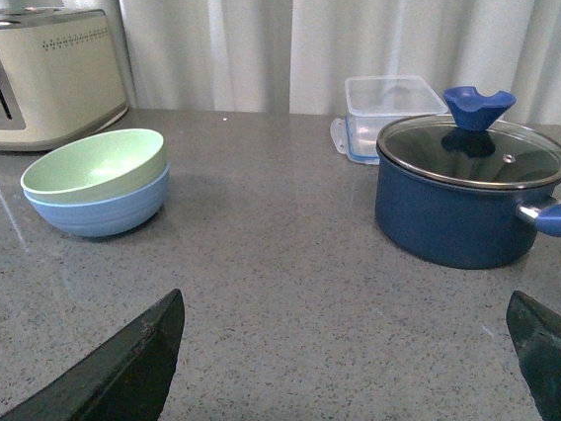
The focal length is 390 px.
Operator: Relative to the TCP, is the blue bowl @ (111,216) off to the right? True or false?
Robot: False.
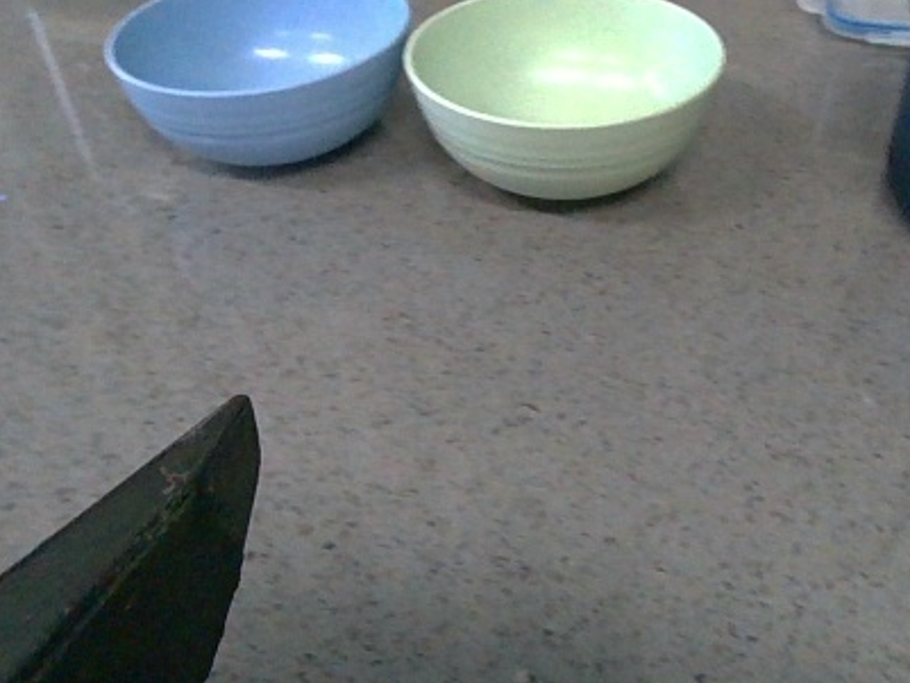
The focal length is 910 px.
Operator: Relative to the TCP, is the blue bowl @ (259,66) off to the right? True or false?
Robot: False.
